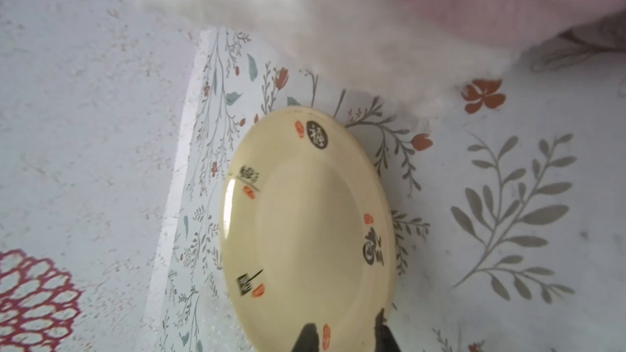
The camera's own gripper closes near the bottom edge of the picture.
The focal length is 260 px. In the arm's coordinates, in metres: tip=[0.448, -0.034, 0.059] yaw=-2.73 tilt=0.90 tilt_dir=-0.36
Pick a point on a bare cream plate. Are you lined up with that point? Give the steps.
Bare cream plate: pixel (307, 227)
Where the gripper would land, going straight down: (408, 312)
Offset right in the picture ≈ -0.064 m
Offset up in the picture ≈ 0.039 m
Picture right, in the arm's axes = (cos(yaw), sin(yaw)) = (cos(-2.73), sin(-2.73)) = (-0.916, -0.400)
Picture up, in the arm's axes = (-sin(yaw), cos(yaw)) = (0.400, -0.916)
Move = offset right * picture right + offset up * picture up = -0.064 * (-0.916, -0.400) + 0.039 * (0.400, -0.916) = (0.074, -0.010) m
Goal = tip + move = (0.448, -0.034) + (0.074, -0.010) = (0.522, -0.044) m
Distance to move = sqrt(0.074^2 + (-0.010)^2) = 0.075 m
Lined up (within 0.02 m)? 0.075 >= 0.02, so no
